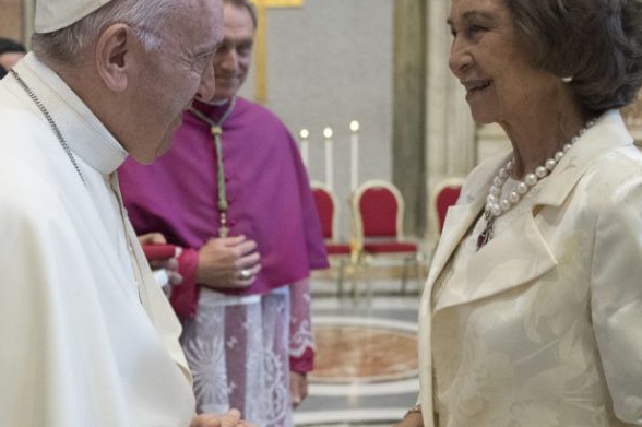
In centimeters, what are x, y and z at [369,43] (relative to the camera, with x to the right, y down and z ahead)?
(54, -190, 1154)

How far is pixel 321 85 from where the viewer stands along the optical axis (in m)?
11.6

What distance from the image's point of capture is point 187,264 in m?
3.04

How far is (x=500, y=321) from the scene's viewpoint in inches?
69.2

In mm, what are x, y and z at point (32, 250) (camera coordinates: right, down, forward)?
(-393, 50, 1392)

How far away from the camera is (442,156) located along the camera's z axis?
11360 millimetres

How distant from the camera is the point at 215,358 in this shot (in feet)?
10.3

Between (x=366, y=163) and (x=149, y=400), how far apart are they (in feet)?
32.9

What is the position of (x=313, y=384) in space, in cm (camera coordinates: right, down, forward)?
(-5, 111, 664)

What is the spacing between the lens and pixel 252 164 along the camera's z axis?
3.33m

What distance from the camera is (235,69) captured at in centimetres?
313

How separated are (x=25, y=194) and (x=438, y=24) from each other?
10.2m

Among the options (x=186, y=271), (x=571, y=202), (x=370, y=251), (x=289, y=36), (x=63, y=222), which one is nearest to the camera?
(x=63, y=222)

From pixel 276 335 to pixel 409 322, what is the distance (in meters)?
5.42

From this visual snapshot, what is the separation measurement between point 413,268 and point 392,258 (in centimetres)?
40

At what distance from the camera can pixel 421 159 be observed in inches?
457

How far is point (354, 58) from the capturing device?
37.9 ft

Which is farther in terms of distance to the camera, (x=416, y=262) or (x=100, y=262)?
(x=416, y=262)

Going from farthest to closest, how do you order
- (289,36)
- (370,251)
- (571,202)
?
(289,36) > (370,251) > (571,202)

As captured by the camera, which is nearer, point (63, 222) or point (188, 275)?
point (63, 222)

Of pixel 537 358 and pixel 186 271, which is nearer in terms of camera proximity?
pixel 537 358

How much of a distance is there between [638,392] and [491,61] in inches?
24.4

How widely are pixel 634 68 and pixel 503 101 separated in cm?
23
